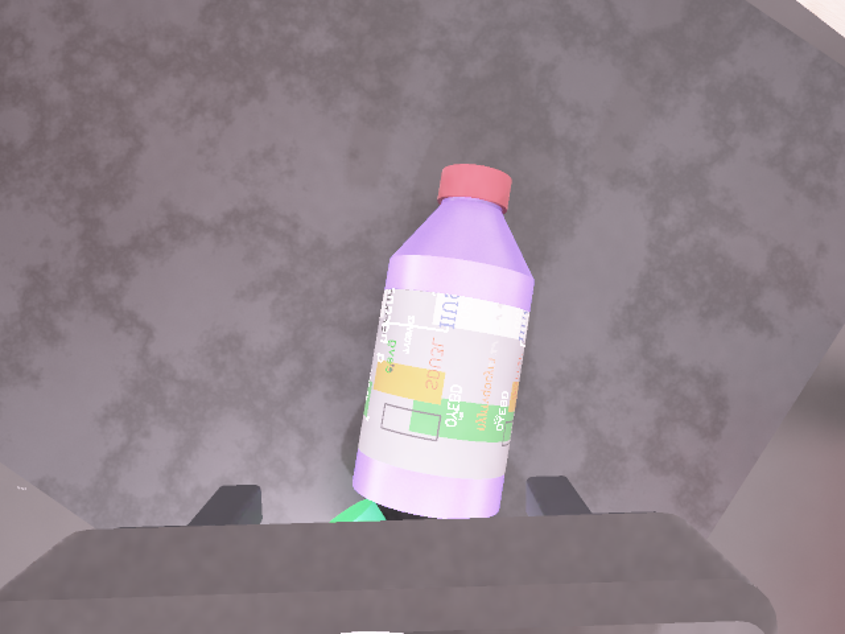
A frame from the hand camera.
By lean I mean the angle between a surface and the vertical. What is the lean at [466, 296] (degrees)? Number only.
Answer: 87
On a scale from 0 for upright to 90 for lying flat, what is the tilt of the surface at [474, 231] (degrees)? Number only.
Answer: 56
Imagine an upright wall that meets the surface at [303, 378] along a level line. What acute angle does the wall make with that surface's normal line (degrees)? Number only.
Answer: 0
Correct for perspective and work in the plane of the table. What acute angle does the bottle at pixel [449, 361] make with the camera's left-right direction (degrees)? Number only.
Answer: 81
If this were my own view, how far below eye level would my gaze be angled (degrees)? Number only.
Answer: 87
